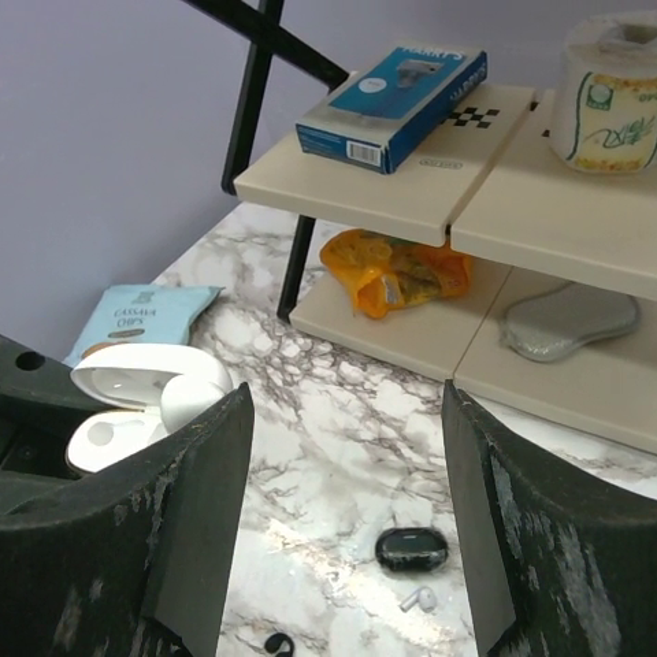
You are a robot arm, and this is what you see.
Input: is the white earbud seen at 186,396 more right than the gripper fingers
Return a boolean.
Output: False
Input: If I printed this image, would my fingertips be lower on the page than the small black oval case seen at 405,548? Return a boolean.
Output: False
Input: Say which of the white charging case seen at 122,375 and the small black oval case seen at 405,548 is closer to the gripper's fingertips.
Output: white charging case
